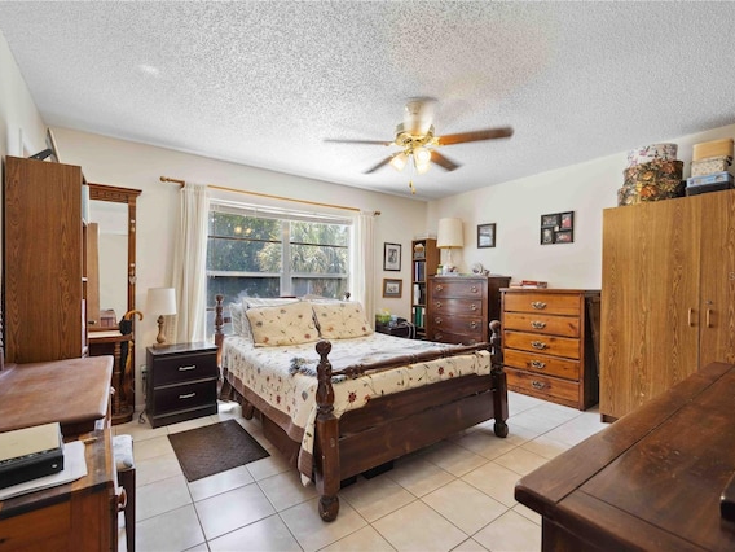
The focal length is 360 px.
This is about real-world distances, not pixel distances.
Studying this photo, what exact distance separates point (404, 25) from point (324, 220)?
2986 mm

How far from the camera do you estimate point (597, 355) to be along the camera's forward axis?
140 inches

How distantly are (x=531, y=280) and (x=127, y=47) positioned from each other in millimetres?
4258

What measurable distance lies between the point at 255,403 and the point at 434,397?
4.31ft

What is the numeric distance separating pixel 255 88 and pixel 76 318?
1.73 meters

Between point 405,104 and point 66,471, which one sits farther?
point 405,104

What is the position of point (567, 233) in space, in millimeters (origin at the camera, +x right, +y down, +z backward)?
(2199, -461, -3981)

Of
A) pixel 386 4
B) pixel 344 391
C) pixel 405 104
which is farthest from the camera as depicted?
pixel 405 104

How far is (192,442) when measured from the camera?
270 cm

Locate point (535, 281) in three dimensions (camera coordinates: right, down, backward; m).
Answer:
(1.97, 0.07, -4.24)

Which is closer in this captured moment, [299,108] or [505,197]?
[299,108]

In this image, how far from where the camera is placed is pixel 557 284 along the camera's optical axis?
4.08 metres

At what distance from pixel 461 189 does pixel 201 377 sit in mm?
3931

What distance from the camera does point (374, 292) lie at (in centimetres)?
500

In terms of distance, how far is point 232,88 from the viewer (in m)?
2.35

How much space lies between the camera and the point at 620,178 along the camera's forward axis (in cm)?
354

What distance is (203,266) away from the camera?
11.8 ft

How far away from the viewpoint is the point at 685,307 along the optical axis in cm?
276

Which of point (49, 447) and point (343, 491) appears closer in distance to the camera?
point (49, 447)

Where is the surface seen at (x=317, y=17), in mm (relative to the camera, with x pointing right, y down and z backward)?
(-240, -1236, -1710)

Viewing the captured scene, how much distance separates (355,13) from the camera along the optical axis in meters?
1.68

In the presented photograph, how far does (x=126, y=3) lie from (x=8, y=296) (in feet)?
4.90

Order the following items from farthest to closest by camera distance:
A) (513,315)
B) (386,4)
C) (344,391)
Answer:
(513,315)
(344,391)
(386,4)
